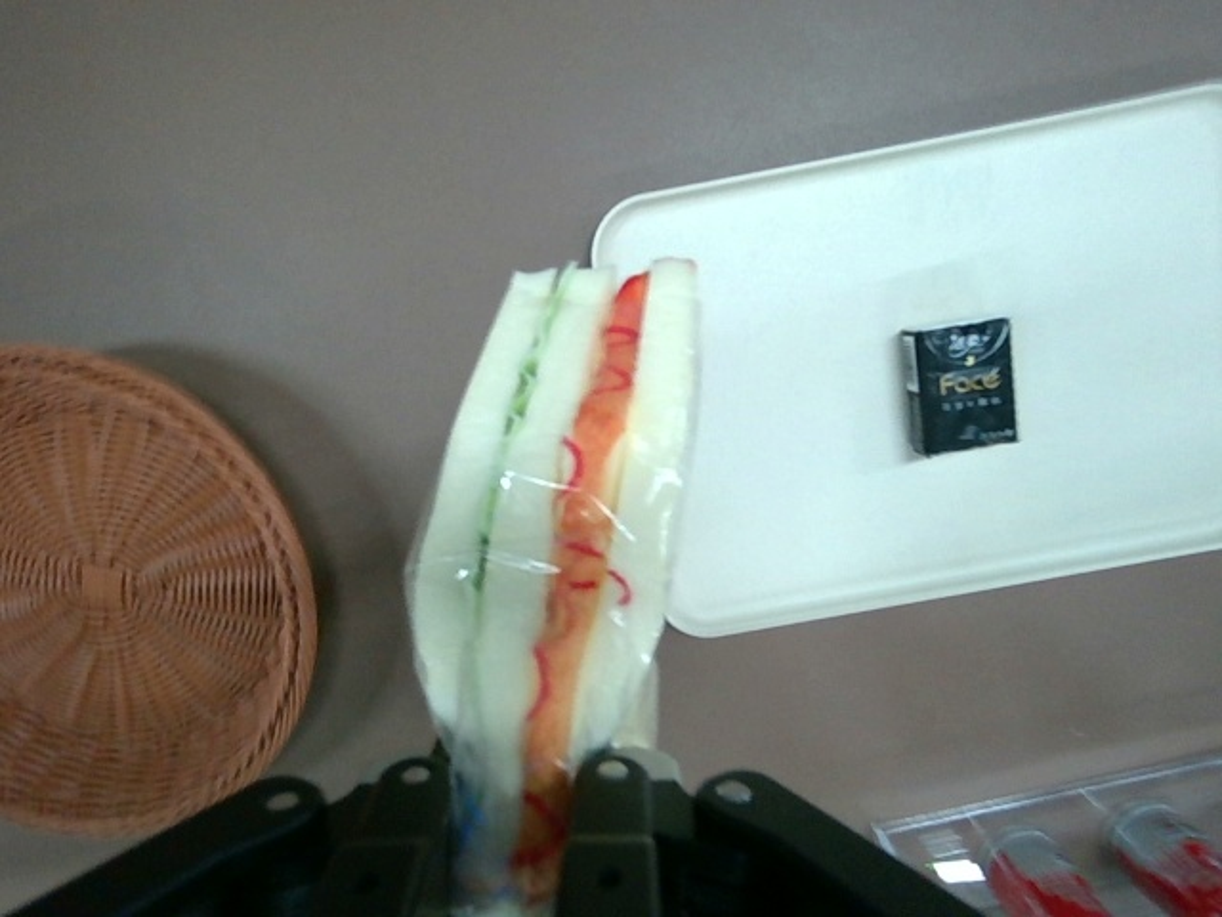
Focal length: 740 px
(1) What's the black box located at (959, 384)'s width? Answer in cm. Format: JSON
Solution: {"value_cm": 6}
(2) distance from camera to the tray located at (1070, 230)? Answer in cm. Format: JSON
Solution: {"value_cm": 42}
(3) I'm trying to tell which is farther from the camera, the basket located at (134, 593) or the sandwich located at (554, 554). Format: JSON
Solution: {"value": "basket"}
(4) Checking: how far is the black box located at (959, 384) from my camera right now? Answer in cm. Format: JSON
Solution: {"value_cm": 41}
